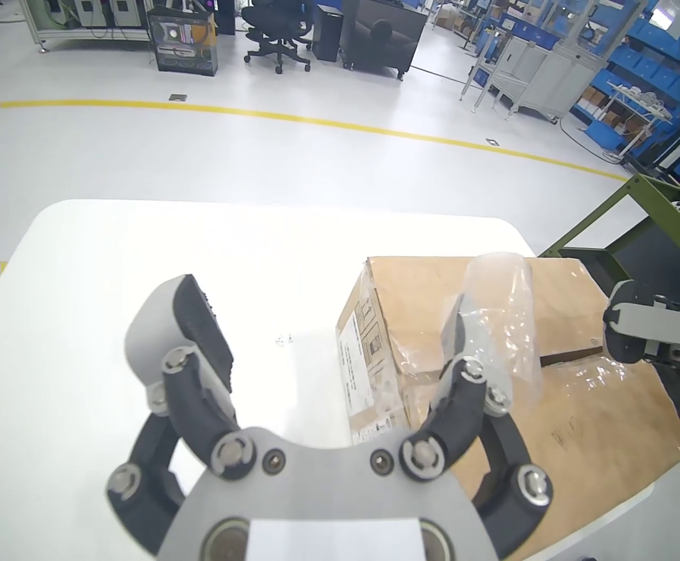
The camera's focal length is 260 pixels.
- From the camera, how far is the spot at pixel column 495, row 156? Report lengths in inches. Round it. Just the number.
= 94
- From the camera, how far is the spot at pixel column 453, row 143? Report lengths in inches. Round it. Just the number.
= 94
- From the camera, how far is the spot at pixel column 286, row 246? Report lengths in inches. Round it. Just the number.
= 18
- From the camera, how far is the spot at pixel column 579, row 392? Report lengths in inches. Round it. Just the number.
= 9
